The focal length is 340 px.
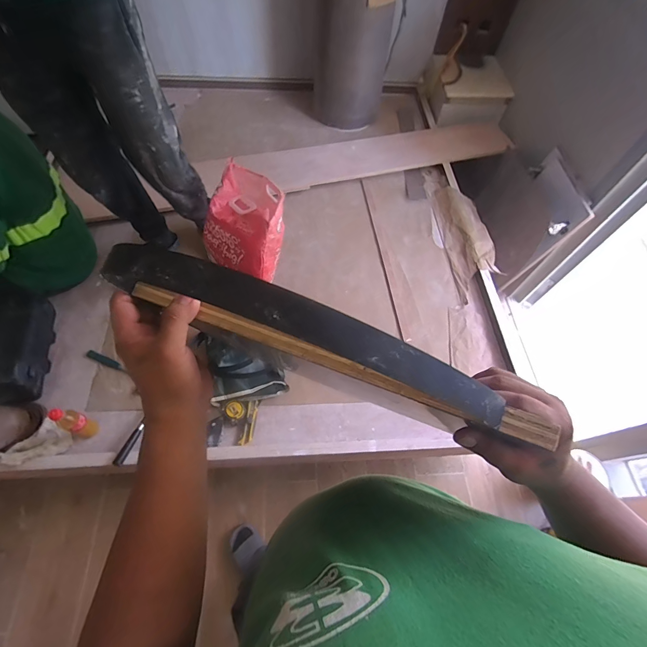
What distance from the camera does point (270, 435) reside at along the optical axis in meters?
1.042

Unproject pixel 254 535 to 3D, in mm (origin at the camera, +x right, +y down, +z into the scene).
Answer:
(-244, 749, 1162)

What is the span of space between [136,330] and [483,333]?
1.164 metres

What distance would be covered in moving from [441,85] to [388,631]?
2086mm

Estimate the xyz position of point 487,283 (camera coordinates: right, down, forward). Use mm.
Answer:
(614, -145, 1287)

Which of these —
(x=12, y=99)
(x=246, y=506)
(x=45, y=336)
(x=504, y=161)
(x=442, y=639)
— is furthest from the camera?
(x=504, y=161)

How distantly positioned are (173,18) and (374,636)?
2.344 m

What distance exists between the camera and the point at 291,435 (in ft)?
3.457

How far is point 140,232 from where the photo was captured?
123.2 centimetres

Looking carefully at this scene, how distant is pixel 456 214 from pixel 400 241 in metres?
0.277

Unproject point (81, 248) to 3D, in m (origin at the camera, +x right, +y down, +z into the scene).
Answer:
(-0.846, -0.258, 1.190)

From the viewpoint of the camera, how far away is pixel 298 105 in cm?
182.7

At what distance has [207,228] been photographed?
1.046 m

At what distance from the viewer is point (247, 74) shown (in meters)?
1.860

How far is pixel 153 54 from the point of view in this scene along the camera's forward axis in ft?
5.873

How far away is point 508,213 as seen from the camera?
150.3cm

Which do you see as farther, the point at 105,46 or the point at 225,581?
the point at 225,581

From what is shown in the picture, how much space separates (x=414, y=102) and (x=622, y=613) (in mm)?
2121

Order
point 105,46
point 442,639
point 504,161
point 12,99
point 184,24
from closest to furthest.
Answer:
point 442,639
point 105,46
point 12,99
point 504,161
point 184,24

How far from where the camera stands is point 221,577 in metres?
1.167

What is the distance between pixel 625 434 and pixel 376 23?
185.9cm

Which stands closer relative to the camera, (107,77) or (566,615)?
(566,615)
